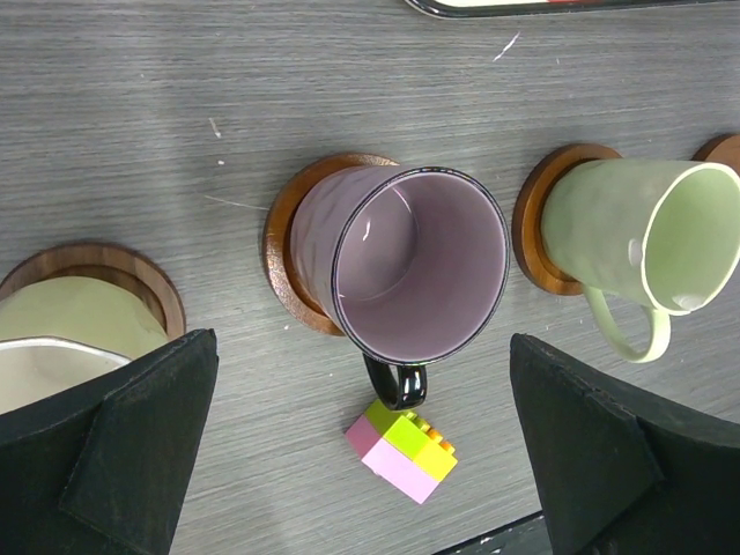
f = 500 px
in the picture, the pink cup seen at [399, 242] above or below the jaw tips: above
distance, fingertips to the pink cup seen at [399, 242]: 160 millimeters
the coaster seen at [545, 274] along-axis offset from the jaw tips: 150 millimeters
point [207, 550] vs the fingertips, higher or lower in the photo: lower
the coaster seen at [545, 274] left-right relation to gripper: right
